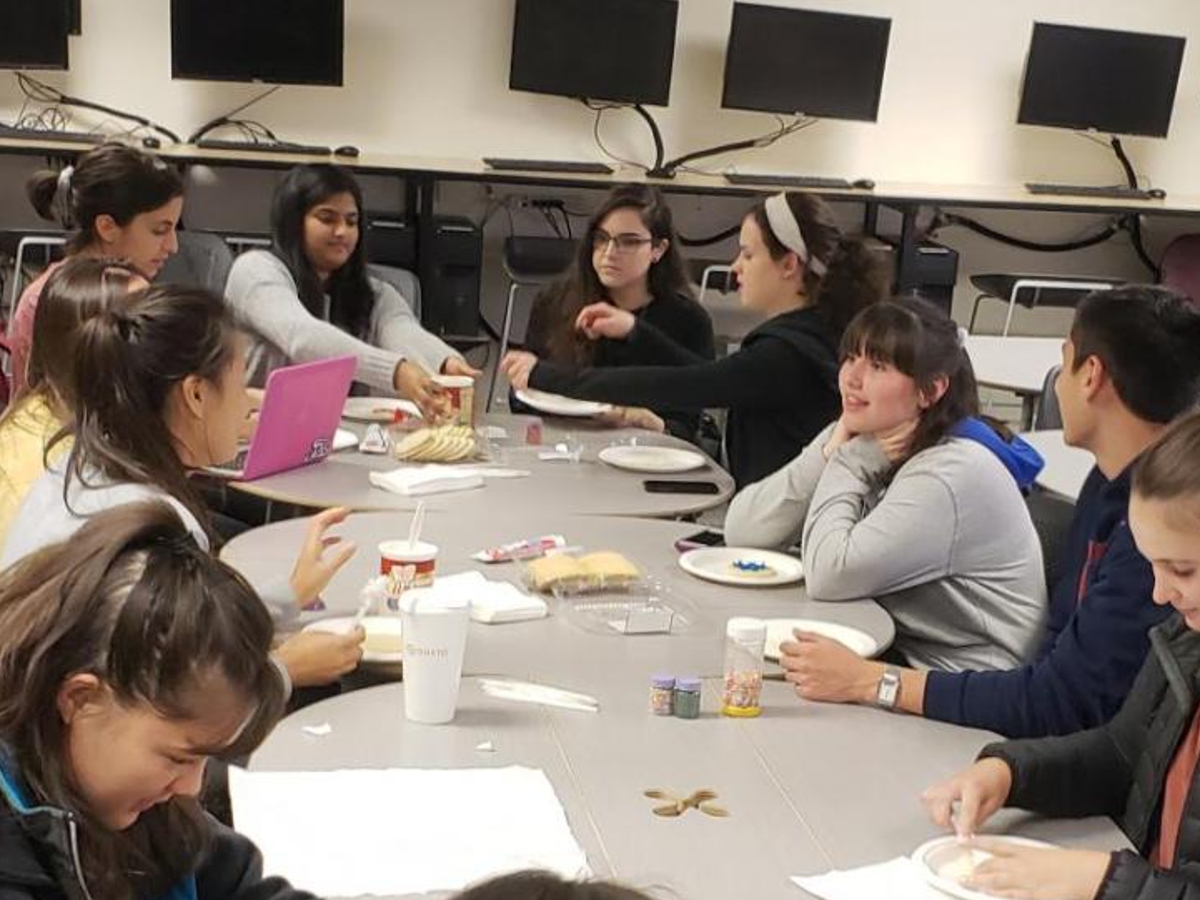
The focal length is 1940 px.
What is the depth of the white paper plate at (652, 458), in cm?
453.9
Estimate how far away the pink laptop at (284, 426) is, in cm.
409.0
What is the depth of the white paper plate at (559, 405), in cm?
505.9
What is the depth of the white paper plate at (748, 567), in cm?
352.1
